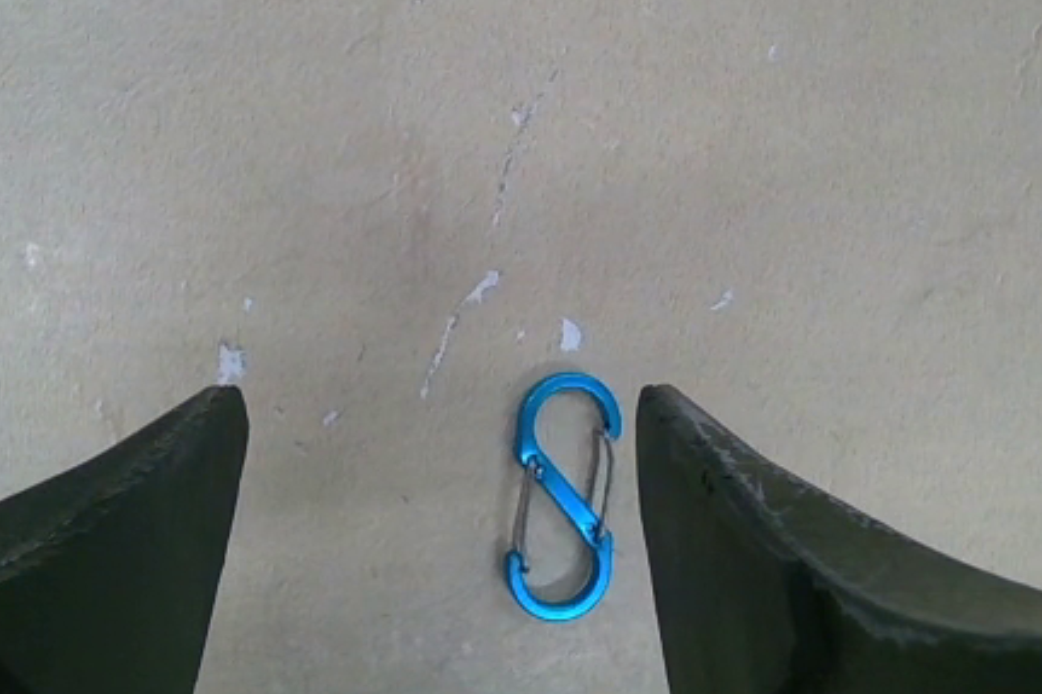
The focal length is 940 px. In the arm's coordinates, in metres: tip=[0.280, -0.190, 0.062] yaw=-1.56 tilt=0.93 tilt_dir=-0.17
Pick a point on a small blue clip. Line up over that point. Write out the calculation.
Small blue clip: at (540, 470)
Spot straight below the gripper: (394, 388)
Gap right in the image ≈ 0.030 m
Gap up in the image ≈ -0.017 m
Image right, in the arm's axes = (cos(yaw), sin(yaw)) = (cos(-1.56), sin(-1.56)) = (0.011, -1.000)
Image up, in the arm's axes = (-sin(yaw), cos(yaw)) = (1.000, 0.011)
Move = gap right × image right + gap up × image up = 0.030 × (0.011, -1.000) + (-0.017) × (1.000, 0.011) = (-0.017, -0.030) m
Goal = tip + move = (0.280, -0.190) + (-0.017, -0.030) = (0.263, -0.220) m
Length of the move = √((-0.017)² + (-0.030)²) = 0.034 m
Lined up before the move (within 0.02 m)? 0.034 ≥ 0.02, so no
